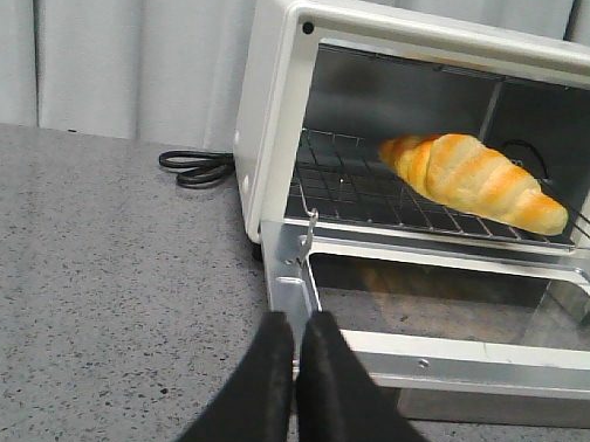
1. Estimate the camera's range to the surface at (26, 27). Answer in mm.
603
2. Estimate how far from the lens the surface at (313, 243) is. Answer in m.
0.423
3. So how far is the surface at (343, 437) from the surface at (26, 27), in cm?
64.6
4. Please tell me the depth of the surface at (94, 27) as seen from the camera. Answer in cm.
61.5
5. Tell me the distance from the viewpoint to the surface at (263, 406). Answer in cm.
7.9
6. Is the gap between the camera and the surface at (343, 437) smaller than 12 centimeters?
yep
